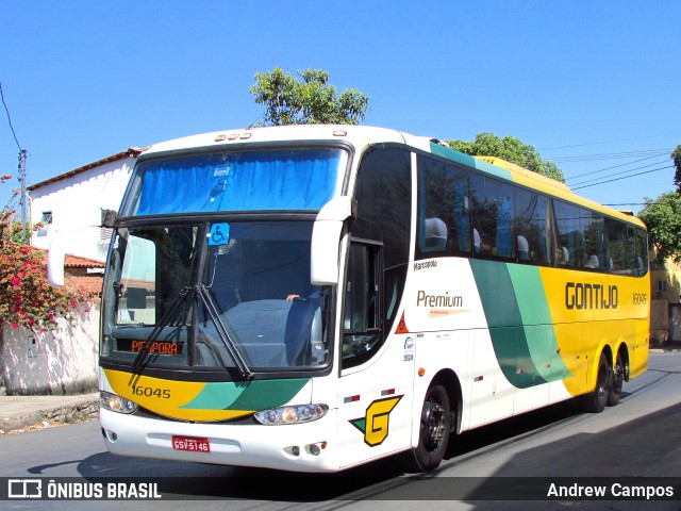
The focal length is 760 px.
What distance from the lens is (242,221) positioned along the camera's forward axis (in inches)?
259

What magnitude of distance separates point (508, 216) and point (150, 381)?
5.36 m

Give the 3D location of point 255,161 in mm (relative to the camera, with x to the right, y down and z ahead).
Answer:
(-760, -847, 6855)

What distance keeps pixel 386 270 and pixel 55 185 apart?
972 inches

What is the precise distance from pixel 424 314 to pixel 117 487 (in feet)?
11.3

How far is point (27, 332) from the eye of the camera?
1548 centimetres

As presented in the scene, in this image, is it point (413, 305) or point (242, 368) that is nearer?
point (242, 368)

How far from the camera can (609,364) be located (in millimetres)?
13680

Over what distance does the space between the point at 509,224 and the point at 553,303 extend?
1868mm

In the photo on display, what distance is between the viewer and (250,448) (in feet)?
20.1

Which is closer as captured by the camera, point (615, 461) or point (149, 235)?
point (149, 235)

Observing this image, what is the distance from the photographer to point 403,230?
734cm

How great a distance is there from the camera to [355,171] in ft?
21.7

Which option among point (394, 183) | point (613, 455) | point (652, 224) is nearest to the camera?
point (394, 183)

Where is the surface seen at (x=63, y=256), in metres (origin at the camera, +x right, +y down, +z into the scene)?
(-2.61, 0.01, 7.18)

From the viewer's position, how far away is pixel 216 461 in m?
6.31

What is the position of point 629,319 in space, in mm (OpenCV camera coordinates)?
(5620, 1252, 14836)

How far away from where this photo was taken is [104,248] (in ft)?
90.5

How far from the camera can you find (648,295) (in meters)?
16.5

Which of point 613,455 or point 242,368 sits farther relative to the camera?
point 613,455

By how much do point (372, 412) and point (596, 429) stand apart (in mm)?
5698

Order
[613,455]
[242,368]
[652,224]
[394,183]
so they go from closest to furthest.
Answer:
1. [242,368]
2. [394,183]
3. [613,455]
4. [652,224]

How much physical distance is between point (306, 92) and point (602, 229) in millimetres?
10356
